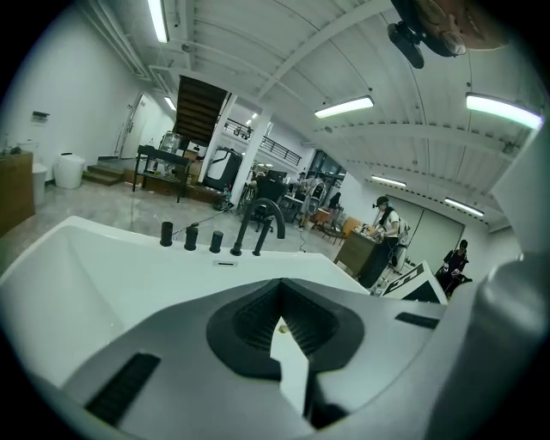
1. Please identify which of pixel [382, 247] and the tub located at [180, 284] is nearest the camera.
The tub located at [180, 284].
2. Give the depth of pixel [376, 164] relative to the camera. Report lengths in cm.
Approx. 329.3 centimeters.
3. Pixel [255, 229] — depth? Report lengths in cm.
Approx. 244.6 centimeters.
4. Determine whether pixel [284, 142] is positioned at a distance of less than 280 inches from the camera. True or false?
True.
